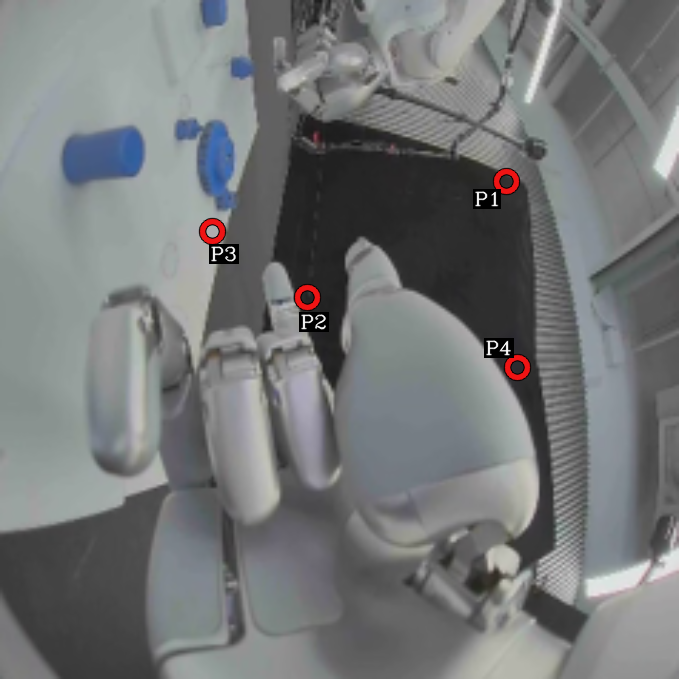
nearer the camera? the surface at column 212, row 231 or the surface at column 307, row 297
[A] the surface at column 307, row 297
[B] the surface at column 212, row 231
B

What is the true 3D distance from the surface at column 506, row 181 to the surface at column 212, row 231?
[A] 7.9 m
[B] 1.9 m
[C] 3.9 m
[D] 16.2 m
B

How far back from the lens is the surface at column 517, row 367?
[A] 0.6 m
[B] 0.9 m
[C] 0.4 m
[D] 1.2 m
D

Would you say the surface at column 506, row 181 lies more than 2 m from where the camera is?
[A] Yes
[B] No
B

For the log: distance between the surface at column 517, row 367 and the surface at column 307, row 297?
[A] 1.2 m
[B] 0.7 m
A

